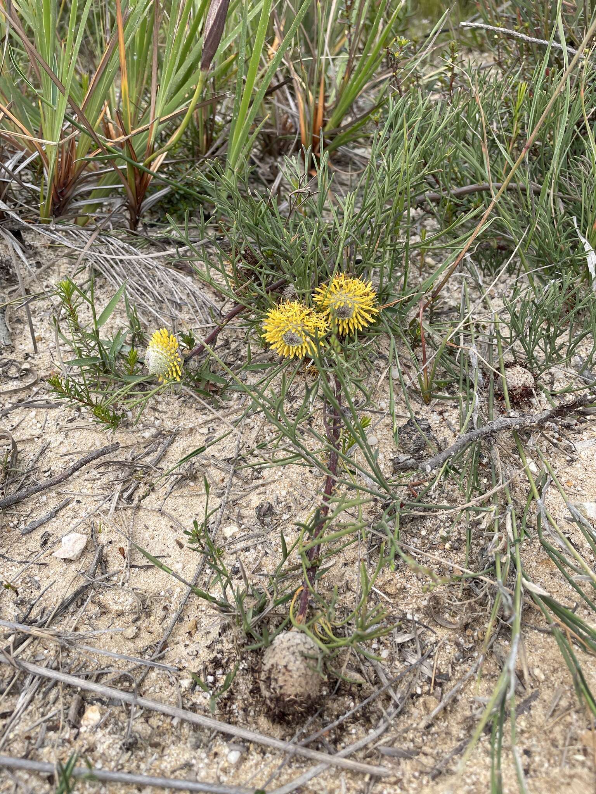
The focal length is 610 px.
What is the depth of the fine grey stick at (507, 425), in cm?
28.0
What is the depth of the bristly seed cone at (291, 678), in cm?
21.6
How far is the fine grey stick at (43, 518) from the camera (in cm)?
28.4
